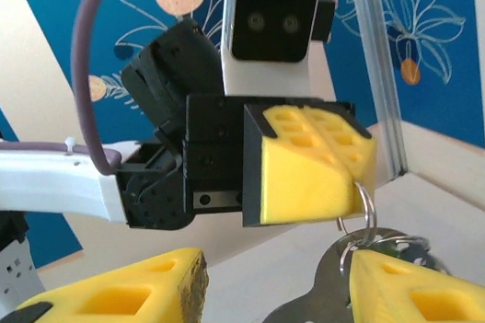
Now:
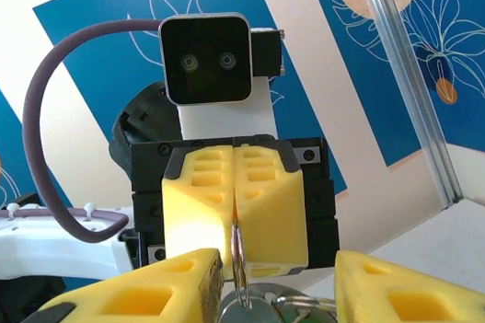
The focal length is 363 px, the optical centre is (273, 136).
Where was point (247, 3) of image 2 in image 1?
out of view
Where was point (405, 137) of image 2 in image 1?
[365, 110]
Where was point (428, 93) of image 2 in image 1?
[392, 71]
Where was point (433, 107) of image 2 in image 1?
[394, 84]
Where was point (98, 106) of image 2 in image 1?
[60, 42]
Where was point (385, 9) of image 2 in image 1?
out of view
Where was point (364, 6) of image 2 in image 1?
out of view
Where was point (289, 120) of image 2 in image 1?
hidden
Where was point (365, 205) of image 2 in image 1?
hidden
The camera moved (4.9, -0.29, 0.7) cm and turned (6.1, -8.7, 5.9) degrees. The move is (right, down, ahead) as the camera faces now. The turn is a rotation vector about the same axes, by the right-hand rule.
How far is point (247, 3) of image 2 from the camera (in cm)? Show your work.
Match in image 1: out of view, so can't triangulate
Depth ≈ 74.0 cm
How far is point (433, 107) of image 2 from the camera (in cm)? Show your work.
Match in image 1: (394, 84)
Lens distortion: small
Without the rotation = (394, 84) rotated by (-6.1, 8.7, -5.9) degrees = (453, 105)
Shift in x = 453 - 433 = 20 px
Pixels from centre = 453 - 273 = 180 px
Depth = (focal length · move right - pixels from centre · move ahead) / shift = (363 · 4.9 - 180 · 0.7) / 20 = (1778.7 - 126) / 20 = 1652.7 / 20 = 82.6 cm
